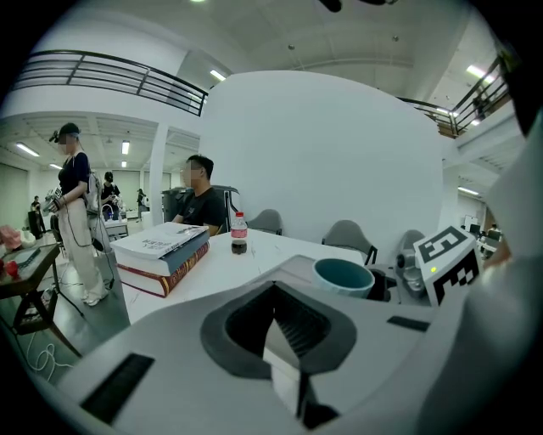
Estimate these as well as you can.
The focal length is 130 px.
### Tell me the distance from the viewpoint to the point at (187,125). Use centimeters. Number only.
213.4

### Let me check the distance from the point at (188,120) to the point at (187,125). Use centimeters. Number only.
13.8

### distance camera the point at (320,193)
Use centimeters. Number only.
137.1

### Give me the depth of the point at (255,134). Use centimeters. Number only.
171.4

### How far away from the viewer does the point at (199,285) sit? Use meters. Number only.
0.273

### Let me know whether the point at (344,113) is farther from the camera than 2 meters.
No

